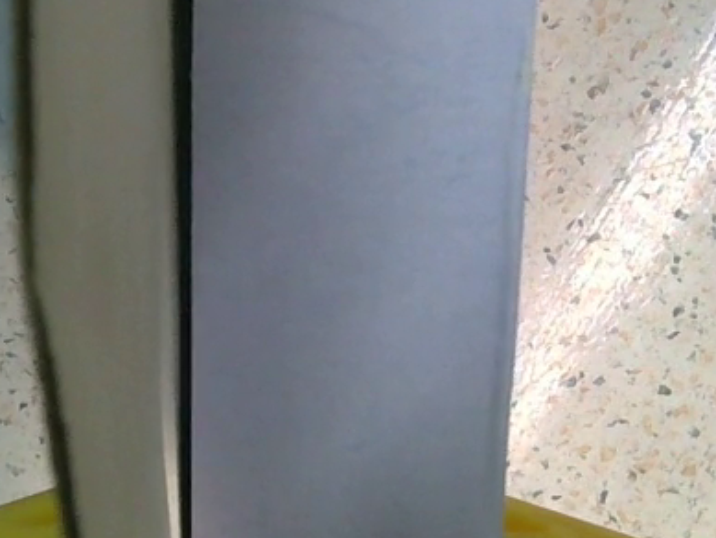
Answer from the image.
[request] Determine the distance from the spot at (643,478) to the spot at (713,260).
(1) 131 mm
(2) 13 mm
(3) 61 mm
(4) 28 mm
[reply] (3)
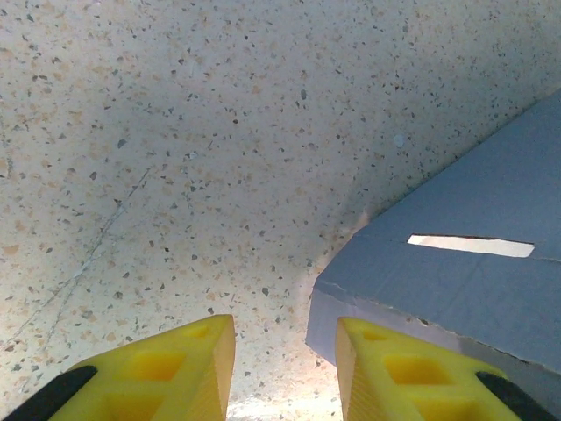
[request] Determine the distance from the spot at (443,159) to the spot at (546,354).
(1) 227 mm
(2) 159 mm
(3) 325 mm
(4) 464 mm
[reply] (2)
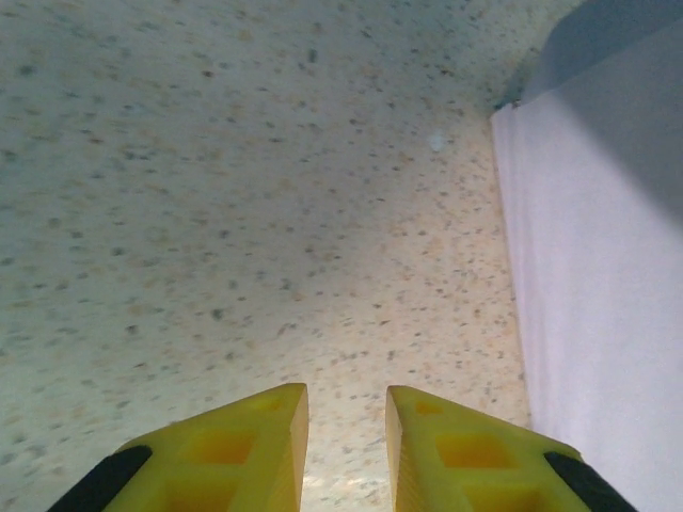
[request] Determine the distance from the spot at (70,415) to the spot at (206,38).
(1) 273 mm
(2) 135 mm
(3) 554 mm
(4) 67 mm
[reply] (2)
